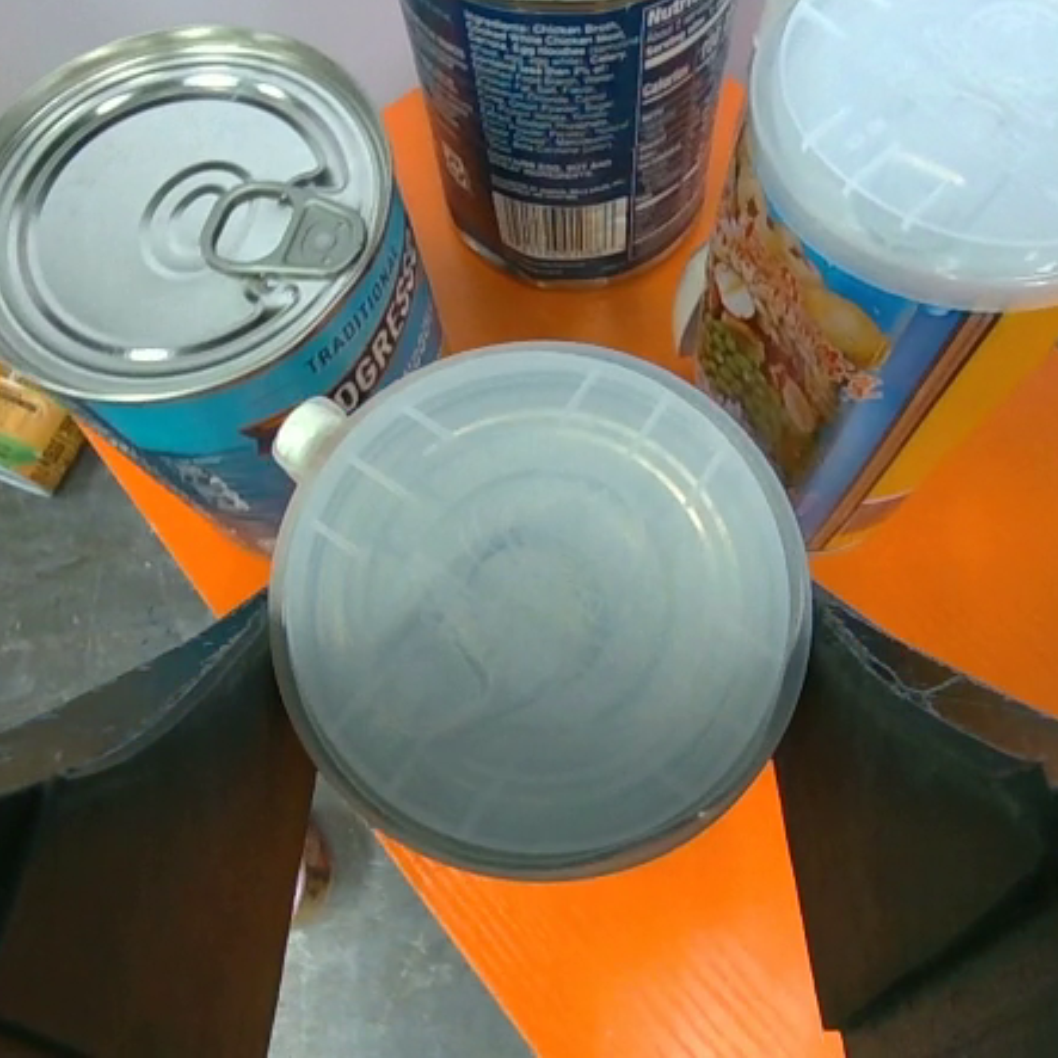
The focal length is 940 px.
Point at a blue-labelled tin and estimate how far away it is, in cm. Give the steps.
Position in the image: (182, 247)
Endpoints: (71, 406), (353, 85)
Size in pixels = √((353 - 71)² + (406 - 85)²) = 427 px
Actual size ≈ 8.3 cm
Distance = focal length · actual size / size in pixels = 940 · 8.3 / 427 = 18.3 cm
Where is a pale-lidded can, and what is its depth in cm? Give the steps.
Position in the image: (973, 139)
Endpoints: (757, 52), (1054, 340)
Size in pixels = √((1054 - 757)² + (340 - 52)²) = 414 px
Actual size ≈ 6.4 cm
Distance = focal length · actual size / size in pixels = 940 · 6.4 / 414 = 14.5 cm
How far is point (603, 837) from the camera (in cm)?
11.0
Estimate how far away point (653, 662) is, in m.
0.112
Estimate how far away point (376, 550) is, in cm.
11.5
